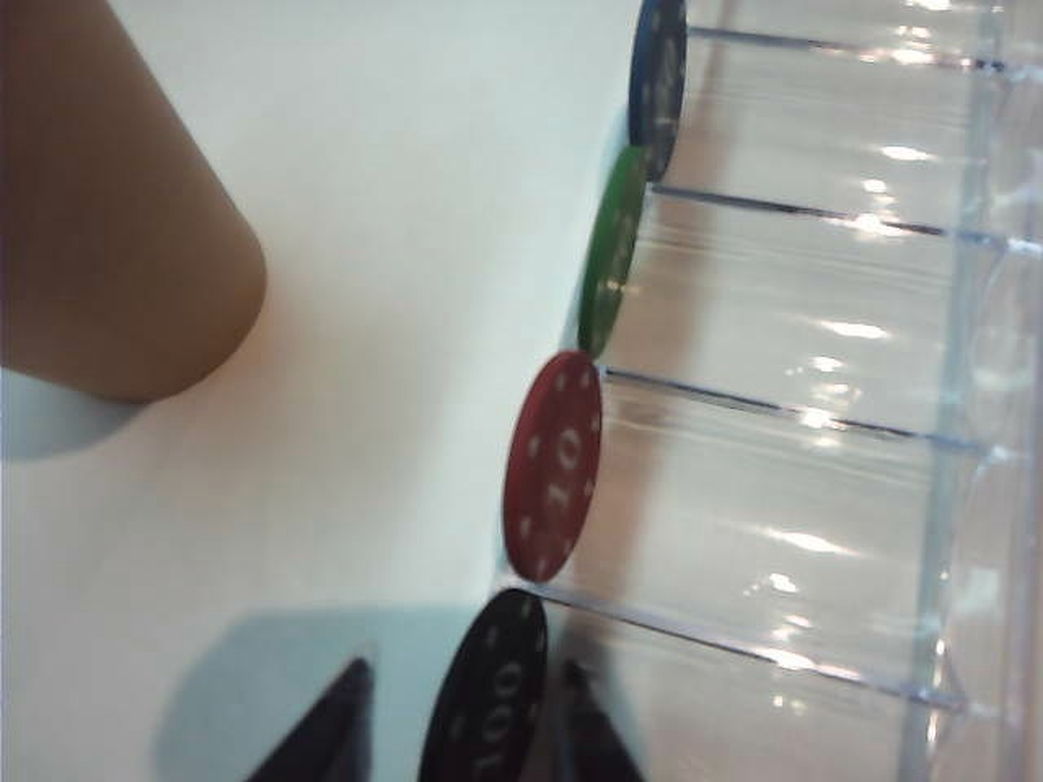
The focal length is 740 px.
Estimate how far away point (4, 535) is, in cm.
15.2
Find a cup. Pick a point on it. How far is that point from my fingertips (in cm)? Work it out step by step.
Where the fingertips would meet: at (463, 689), depth ≈ 9.5 cm
Cup: at (114, 243), depth ≈ 11.8 cm
Forward = object depth − fingertip depth = 11.8 − 9.5 = 2.3 cm
Right of the fingertips ≈ -5.7 cm
Down from the fingertips ≈ -6.2 cm
Total distance = √(forward² + right² + down²) = √(2.3² + (-5.7)² + (-6.2)²) = 8.7 cm
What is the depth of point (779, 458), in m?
0.138
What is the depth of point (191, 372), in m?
0.154
